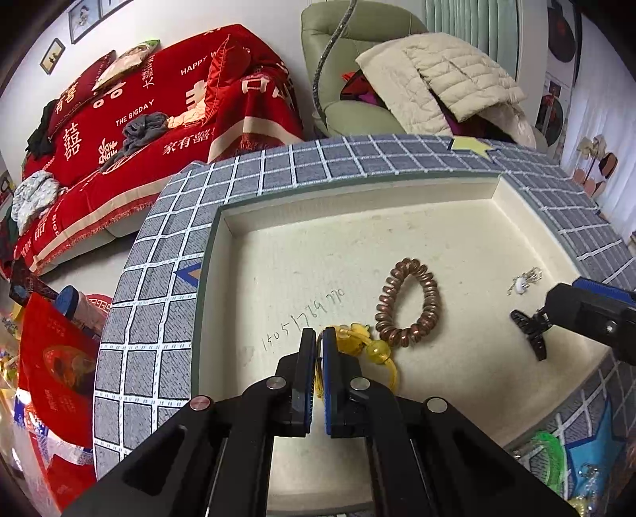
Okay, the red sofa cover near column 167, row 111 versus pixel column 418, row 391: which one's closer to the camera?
pixel column 418, row 391
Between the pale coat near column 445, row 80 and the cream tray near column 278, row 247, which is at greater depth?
the pale coat
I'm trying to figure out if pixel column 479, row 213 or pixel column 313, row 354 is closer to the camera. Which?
pixel column 313, row 354
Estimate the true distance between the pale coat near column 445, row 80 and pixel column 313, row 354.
about 67.6 centimeters
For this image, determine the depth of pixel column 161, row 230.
about 23.1 centimeters
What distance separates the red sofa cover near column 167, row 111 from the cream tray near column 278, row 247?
about 139.7 centimeters
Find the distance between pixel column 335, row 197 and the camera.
about 20.1 centimeters
